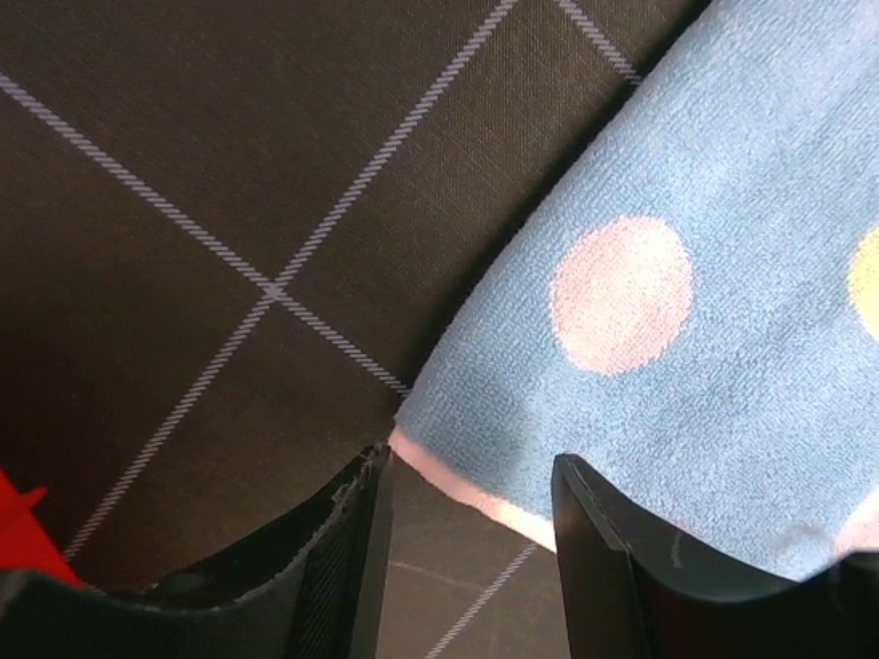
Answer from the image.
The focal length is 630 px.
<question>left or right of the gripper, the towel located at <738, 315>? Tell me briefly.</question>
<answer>The answer is right.</answer>
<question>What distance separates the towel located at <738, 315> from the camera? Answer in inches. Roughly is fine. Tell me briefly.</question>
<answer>About 7 in from the camera.</answer>
